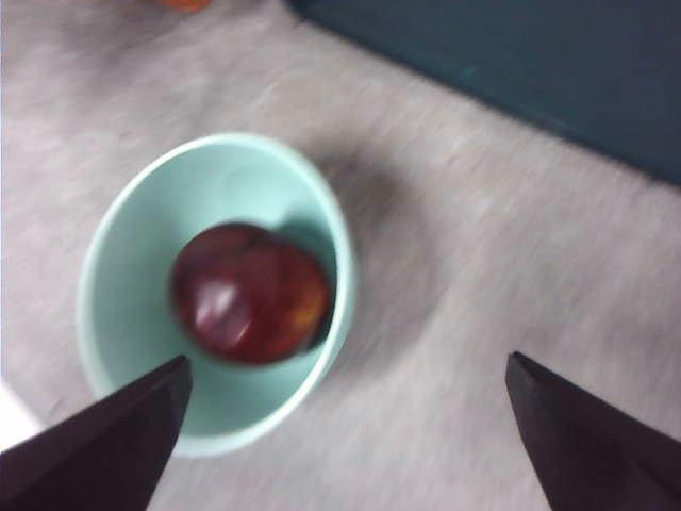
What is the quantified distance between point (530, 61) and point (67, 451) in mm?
218

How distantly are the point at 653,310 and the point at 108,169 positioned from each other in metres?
0.291

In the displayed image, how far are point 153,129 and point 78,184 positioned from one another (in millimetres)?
61

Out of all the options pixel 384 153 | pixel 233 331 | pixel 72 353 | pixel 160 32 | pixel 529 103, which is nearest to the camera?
pixel 233 331

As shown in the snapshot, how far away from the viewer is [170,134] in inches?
10.97

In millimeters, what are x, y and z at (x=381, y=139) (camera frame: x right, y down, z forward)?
(16, -56, 234)

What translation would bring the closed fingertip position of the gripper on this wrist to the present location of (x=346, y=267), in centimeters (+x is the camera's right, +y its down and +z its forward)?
(-0.2, -2.5, 5.0)

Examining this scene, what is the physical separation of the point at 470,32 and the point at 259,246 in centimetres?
14.1

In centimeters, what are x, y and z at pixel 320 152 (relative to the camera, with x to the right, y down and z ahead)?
(-1.4, -5.2, 24.4)

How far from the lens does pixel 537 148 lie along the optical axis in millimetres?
208

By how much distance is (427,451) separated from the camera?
0.201 m

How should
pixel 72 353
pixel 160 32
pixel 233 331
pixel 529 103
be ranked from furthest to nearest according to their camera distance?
pixel 160 32 → pixel 72 353 → pixel 529 103 → pixel 233 331

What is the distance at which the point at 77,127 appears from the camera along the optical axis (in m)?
0.306

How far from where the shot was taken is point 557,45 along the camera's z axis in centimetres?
21.0

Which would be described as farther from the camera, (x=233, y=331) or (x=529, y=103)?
(x=529, y=103)

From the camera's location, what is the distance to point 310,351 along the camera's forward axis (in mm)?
217

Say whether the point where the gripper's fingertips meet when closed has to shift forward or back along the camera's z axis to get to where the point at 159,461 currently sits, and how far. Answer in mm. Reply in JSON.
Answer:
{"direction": "back", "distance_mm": 18}

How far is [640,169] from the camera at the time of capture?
19.1cm

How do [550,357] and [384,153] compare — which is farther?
[384,153]

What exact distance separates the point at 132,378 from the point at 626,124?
0.227m

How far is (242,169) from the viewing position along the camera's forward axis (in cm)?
21.3

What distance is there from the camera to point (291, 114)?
0.833 feet

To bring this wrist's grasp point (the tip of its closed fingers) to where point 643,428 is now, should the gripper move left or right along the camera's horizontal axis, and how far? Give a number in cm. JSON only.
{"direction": "right", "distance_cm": 5.0}

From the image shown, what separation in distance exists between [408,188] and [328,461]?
12.9 centimetres

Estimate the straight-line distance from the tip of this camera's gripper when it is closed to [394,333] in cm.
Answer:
9.4

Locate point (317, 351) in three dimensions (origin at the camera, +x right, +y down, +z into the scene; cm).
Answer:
(-1.4, 4.4, 21.5)

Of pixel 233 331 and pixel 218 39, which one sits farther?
pixel 218 39
